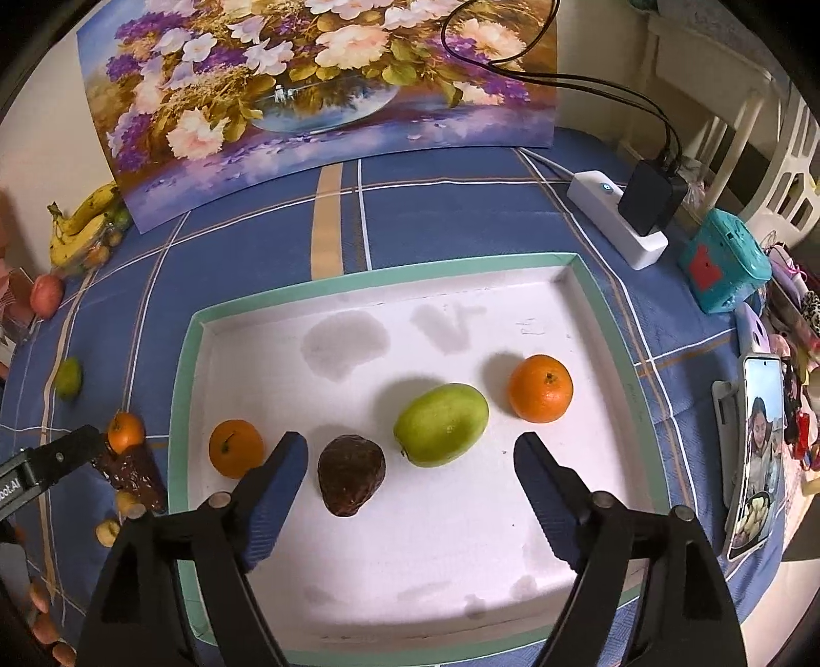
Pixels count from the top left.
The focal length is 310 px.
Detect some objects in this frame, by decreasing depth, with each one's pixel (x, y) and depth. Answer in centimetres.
white power strip: [595, 195]; 23.9 cm
orange fruit: [540, 390]; 15.4 cm
orange fruit: [236, 447]; 15.2 cm
green mango: [441, 425]; 14.5 cm
white tray: [454, 561]; 14.4 cm
dark brown dried fruit: [351, 468]; 14.3 cm

